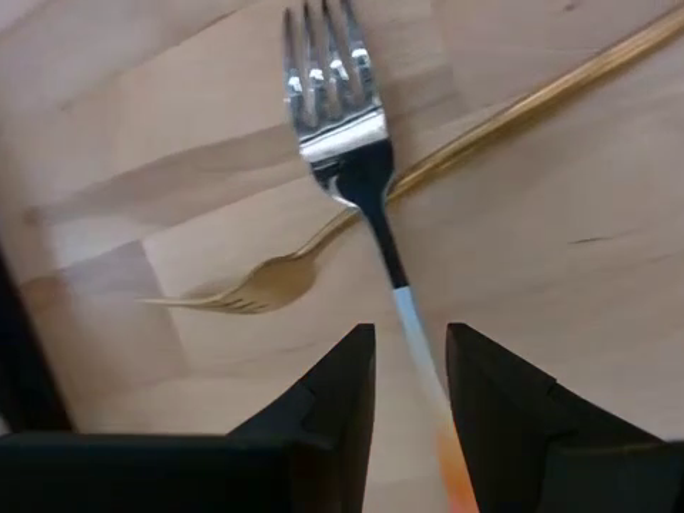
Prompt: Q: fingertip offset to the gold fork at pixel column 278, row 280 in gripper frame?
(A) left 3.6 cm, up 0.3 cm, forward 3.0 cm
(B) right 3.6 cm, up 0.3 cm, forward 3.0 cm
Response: A

